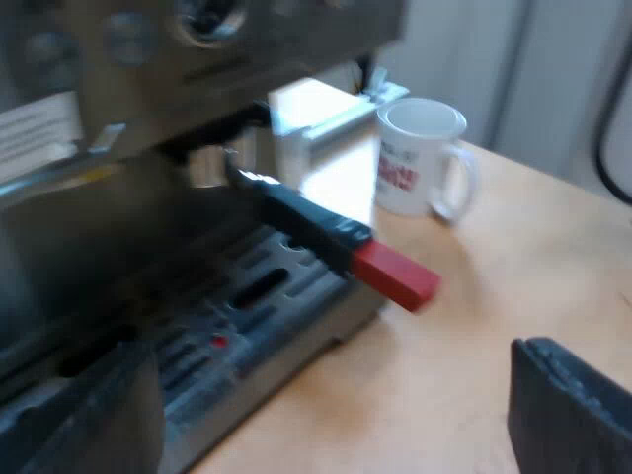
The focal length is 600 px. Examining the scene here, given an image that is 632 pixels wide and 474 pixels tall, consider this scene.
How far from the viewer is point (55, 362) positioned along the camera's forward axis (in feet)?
1.244

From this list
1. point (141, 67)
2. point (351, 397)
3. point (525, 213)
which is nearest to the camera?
point (141, 67)

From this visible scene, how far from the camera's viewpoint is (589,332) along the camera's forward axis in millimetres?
495

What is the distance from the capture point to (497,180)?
26.54 inches

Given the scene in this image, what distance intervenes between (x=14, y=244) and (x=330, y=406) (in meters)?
0.231

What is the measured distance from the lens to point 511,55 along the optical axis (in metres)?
1.230

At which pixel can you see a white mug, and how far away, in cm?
(420,158), 56.8 cm

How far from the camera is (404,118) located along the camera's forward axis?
0.619 metres

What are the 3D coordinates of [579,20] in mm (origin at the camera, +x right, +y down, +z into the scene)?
(480, -437, 1135)

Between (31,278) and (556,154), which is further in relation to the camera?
(556,154)

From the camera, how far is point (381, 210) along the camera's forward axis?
62.0cm

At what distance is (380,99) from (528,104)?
2.119 feet

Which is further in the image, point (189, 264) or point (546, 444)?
point (189, 264)

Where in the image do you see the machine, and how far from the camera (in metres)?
(148, 79), 0.248 metres

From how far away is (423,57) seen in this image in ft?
4.428

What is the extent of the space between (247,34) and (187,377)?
20.9 centimetres

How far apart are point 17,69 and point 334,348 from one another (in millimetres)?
320

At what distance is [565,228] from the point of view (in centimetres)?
60.7

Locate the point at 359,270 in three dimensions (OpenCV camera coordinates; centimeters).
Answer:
(2.0, 1.0, 32.6)
